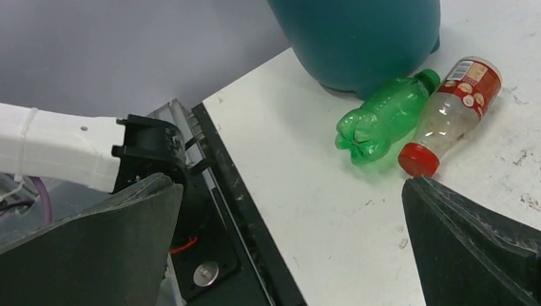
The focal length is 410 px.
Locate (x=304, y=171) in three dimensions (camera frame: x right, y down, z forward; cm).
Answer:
(4.3, 2.2, 50.7)

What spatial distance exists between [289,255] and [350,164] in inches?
4.99

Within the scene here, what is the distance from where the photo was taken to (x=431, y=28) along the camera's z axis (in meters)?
0.485

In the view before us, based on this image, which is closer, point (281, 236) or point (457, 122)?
point (457, 122)

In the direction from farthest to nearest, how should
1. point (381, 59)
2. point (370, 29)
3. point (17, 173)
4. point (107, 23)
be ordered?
1. point (107, 23)
2. point (381, 59)
3. point (370, 29)
4. point (17, 173)

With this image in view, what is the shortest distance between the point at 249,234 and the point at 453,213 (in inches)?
15.44

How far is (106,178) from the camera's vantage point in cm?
41.1

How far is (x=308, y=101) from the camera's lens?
596 mm

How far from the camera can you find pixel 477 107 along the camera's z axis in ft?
1.361

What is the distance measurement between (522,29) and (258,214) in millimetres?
419

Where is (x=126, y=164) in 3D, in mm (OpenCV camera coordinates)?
(-136, 11, 406)

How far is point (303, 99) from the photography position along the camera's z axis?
60.2 centimetres

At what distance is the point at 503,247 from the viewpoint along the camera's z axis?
0.079m

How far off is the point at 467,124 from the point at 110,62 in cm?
53.0

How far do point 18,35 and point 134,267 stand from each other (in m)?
0.608

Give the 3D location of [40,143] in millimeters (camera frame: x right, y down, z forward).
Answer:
(-206, -9, 383)

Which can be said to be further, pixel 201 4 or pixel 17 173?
pixel 201 4

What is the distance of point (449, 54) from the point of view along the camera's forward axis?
1.769 feet

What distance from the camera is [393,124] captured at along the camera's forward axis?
1.438ft

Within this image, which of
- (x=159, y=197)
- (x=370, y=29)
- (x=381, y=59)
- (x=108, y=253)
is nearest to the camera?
(x=108, y=253)

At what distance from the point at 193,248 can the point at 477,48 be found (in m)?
0.442

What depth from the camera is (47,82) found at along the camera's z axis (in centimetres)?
64.4
